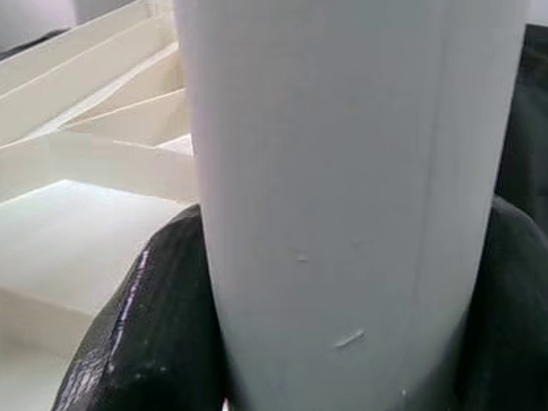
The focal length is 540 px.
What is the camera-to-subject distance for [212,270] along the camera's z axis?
6.6 centimetres

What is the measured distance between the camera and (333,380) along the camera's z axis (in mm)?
63

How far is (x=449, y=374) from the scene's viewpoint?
2.76 inches

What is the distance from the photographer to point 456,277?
61 millimetres

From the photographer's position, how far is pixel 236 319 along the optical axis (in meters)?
0.065

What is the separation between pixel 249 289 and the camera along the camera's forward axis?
61 millimetres

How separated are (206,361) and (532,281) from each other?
0.040m

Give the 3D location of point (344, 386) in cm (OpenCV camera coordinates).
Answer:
(0.8, 2.1, 6.4)

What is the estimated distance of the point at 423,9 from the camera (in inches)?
1.94

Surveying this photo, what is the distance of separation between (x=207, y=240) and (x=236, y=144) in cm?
1.5

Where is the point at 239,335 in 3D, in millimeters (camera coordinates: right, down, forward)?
(-4, 16, 65)

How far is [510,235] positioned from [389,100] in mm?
29

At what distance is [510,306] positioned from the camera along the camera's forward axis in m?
0.062

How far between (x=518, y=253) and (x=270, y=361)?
33 mm

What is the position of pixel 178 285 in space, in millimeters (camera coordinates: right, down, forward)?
(-12, 10, 66)

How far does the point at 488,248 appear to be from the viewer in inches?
2.67

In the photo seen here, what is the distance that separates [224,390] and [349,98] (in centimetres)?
4.3
